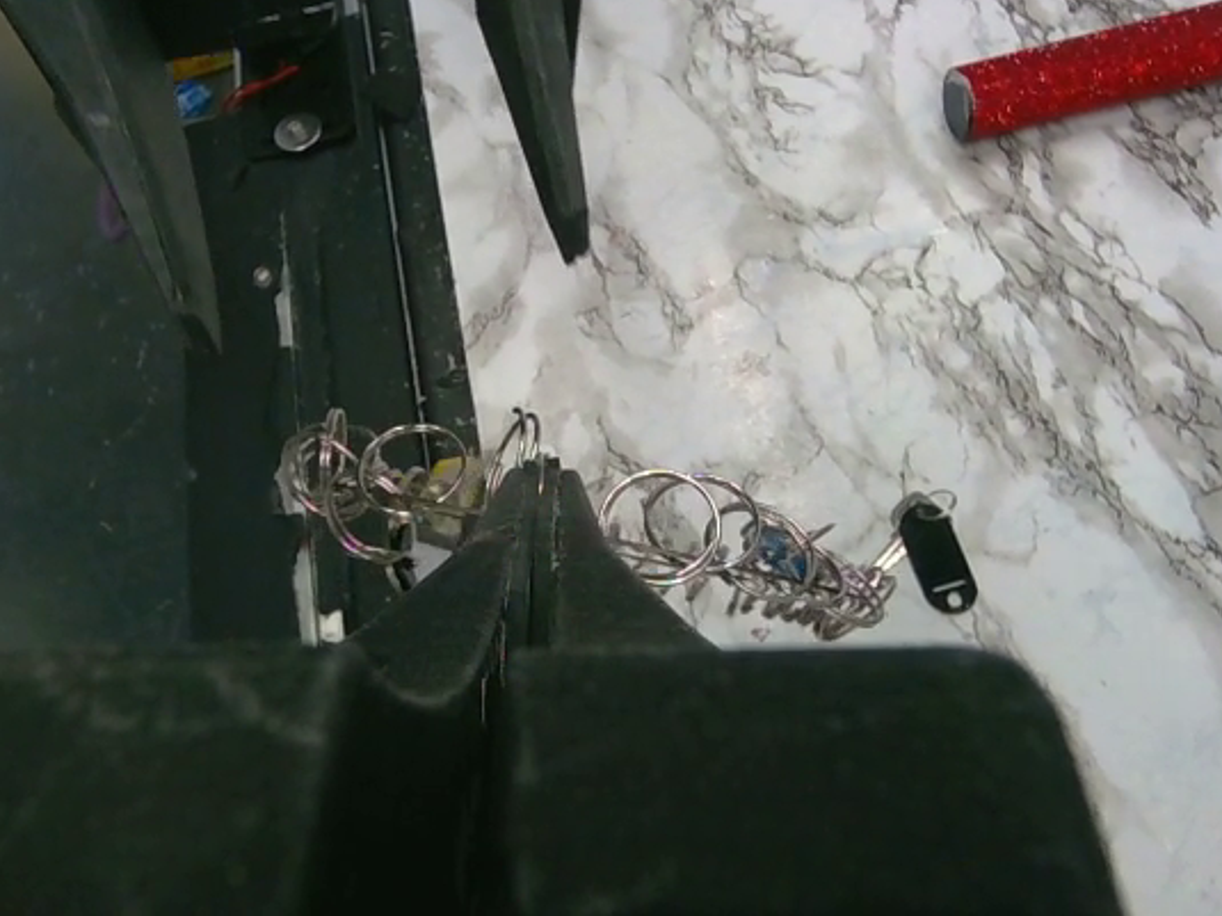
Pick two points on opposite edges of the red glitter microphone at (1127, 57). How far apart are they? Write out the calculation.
Physical span ~ 3.7 cm
Opposite edges: (1120, 28), (1138, 99)
Apparent span = sqrt((1138 - 1120)**2 + (99 - 28)**2) = 73 px
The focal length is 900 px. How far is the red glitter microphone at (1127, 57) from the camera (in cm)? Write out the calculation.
Depth = focal length * physical span / apparent span = 900 * 3.7 / 73 = 45.6 cm
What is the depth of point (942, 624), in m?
0.379
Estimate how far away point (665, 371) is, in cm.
44.9
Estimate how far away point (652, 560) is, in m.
0.409
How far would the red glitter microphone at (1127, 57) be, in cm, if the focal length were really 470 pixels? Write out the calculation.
Depth = focal length * physical span / apparent span = 470 * 3.7 / 73 = 23.8 cm
